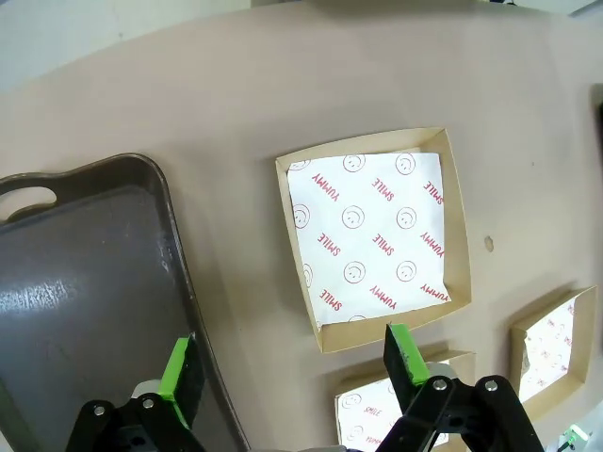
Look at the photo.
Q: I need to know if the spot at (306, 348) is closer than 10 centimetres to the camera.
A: no
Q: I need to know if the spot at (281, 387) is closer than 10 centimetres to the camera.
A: no
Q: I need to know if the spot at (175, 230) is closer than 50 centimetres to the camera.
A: yes
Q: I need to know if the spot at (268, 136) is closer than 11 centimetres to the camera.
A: no
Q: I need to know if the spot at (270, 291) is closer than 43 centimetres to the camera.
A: yes
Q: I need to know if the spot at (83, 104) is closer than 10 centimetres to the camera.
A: no
